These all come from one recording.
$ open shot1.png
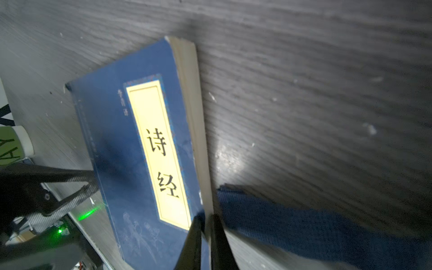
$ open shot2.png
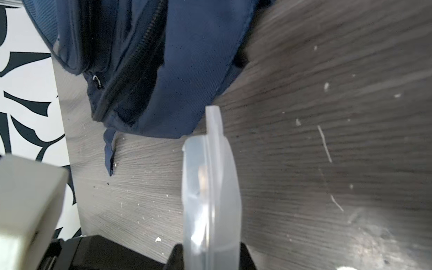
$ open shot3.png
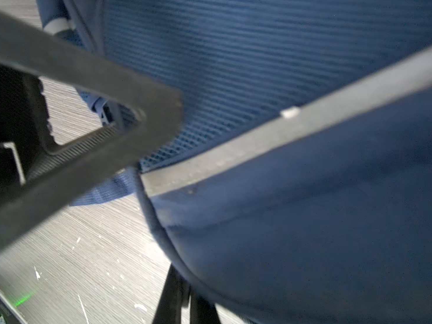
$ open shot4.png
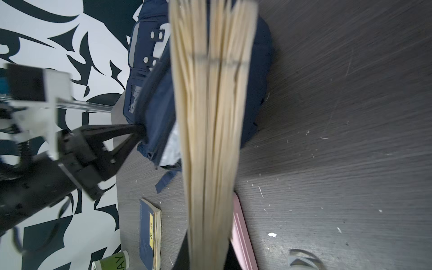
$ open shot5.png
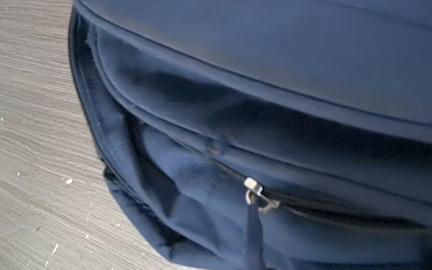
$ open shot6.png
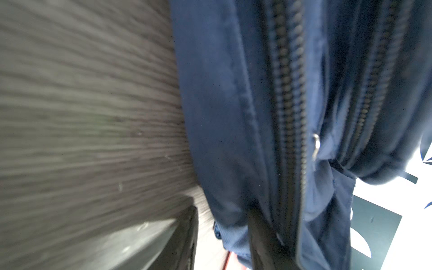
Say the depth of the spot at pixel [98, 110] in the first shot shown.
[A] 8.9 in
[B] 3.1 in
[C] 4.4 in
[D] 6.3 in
[C] 4.4 in
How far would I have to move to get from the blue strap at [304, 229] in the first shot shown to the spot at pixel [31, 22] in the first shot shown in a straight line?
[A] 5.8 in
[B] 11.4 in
[B] 11.4 in
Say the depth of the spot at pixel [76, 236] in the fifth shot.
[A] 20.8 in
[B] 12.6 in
[B] 12.6 in
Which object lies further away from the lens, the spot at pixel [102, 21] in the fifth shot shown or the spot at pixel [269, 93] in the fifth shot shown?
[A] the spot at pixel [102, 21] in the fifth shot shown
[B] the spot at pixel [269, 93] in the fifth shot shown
[A] the spot at pixel [102, 21] in the fifth shot shown
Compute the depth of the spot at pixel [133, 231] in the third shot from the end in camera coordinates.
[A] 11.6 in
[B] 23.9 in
[B] 23.9 in
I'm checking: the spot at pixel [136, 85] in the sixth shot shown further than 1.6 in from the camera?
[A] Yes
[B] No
[A] Yes
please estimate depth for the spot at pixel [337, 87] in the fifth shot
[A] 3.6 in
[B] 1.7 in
[A] 3.6 in
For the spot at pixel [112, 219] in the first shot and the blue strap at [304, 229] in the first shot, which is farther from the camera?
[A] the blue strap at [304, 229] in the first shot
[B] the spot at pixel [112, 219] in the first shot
[B] the spot at pixel [112, 219] in the first shot
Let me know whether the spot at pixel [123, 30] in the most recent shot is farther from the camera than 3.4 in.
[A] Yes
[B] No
[B] No
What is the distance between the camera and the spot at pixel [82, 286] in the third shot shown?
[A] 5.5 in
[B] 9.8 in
[B] 9.8 in
